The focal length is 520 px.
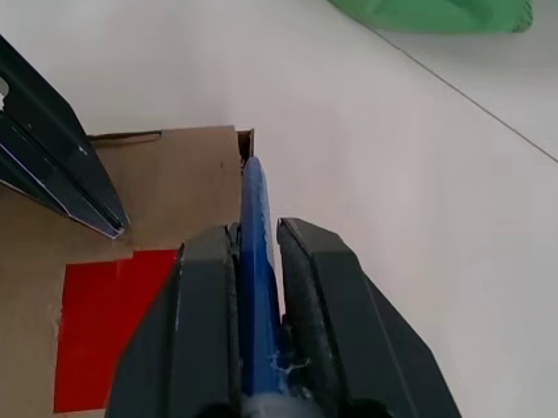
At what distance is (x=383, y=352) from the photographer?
0.211ft

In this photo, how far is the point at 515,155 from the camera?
0.928ft

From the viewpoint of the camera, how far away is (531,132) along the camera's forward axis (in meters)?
0.29

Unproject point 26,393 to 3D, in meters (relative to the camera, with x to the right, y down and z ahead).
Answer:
(-0.070, 0.052, 0.140)

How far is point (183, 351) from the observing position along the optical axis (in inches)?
2.44

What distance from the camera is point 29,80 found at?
0.15 metres

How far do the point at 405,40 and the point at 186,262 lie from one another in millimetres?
279

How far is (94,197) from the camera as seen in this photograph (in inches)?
6.37

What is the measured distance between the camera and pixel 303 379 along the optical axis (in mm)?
65

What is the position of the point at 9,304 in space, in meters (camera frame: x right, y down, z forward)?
(-0.082, 0.029, 0.151)

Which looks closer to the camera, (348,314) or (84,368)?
(348,314)

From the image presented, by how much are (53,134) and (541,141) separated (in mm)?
250

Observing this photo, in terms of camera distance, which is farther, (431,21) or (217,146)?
(431,21)

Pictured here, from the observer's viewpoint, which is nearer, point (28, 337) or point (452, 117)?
point (28, 337)

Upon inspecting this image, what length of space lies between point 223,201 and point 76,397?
75 mm

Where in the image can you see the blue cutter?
[257,210]

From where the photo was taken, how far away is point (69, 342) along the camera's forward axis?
5.80 inches

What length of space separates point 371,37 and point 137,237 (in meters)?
0.21
